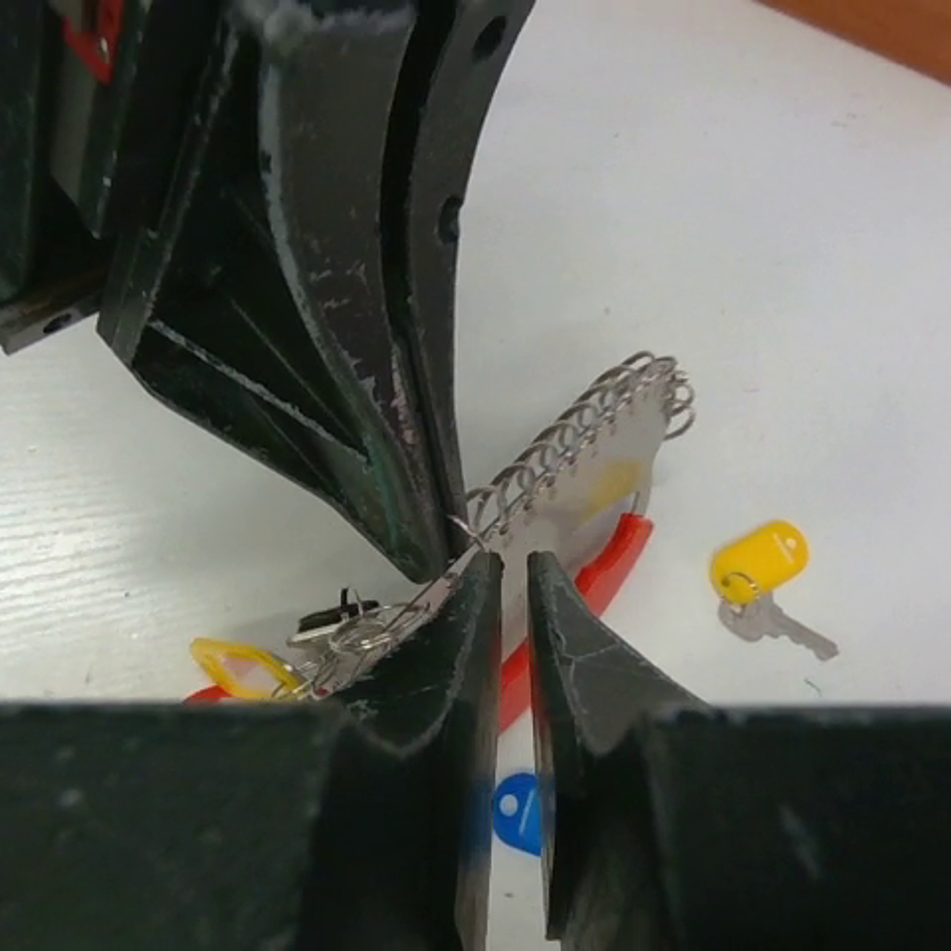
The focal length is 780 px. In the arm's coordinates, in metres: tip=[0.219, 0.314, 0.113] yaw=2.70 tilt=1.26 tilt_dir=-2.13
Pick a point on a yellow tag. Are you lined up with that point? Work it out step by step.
Yellow tag: at (228, 662)
Going straight down, the gripper lands at: (399, 643)
Offset right in the picture ≈ -0.050 m
Offset up in the picture ≈ -0.009 m
Picture right, in the arm's axes = (cos(yaw), sin(yaw)) = (cos(2.70), sin(2.70)) = (-0.904, 0.427)
Picture up, in the arm's axes = (-sin(yaw), cos(yaw)) = (-0.427, -0.904)
Move = offset right × picture right + offset up × picture up = -0.050 × (-0.904, 0.427) + (-0.009) × (-0.427, -0.904) = (0.049, -0.013) m
New position = tip + move = (0.219, 0.314) + (0.049, -0.013) = (0.268, 0.301) m
Length of the move = √(0.049² + (-0.013)²) = 0.051 m
Lined up (within 0.02 m)? 0.051 ≥ 0.02, so no
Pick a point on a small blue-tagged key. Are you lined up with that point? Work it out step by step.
Small blue-tagged key: at (518, 811)
Going straight down, the gripper lands at: (399, 643)
Offset right in the picture ≈ 0.040 m
Offset up in the picture ≈ -0.051 m
Picture right, in the arm's axes = (cos(yaw), sin(yaw)) = (cos(2.70), sin(2.70)) = (-0.904, 0.427)
Picture up, in the arm's axes = (-sin(yaw), cos(yaw)) = (-0.427, -0.904)
Move = offset right × picture right + offset up × picture up = 0.040 × (-0.904, 0.427) + (-0.051) × (-0.427, -0.904) = (-0.014, 0.063) m
New position = tip + move = (0.219, 0.314) + (-0.014, 0.063) = (0.205, 0.377) m
Length of the move = √((-0.014)² + 0.063²) = 0.065 m
Lined up (within 0.02 m)? 0.065 ≥ 0.02, so no
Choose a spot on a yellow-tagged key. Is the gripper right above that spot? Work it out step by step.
Yellow-tagged key: at (747, 569)
Going straight down, the gripper lands at: (399, 643)
Offset right in the picture ≈ 0.130 m
Offset up in the picture ≈ 0.032 m
Picture right, in the arm's axes = (cos(yaw), sin(yaw)) = (cos(2.70), sin(2.70)) = (-0.904, 0.427)
Picture up, in the arm's axes = (-sin(yaw), cos(yaw)) = (-0.427, -0.904)
Move = offset right × picture right + offset up × picture up = 0.130 × (-0.904, 0.427) + 0.032 × (-0.427, -0.904) = (-0.131, 0.027) m
New position = tip + move = (0.219, 0.314) + (-0.131, 0.027) = (0.088, 0.341) m
Length of the move = √((-0.131)² + 0.027²) = 0.134 m
Lined up (within 0.02 m)? 0.134 ≥ 0.02, so no
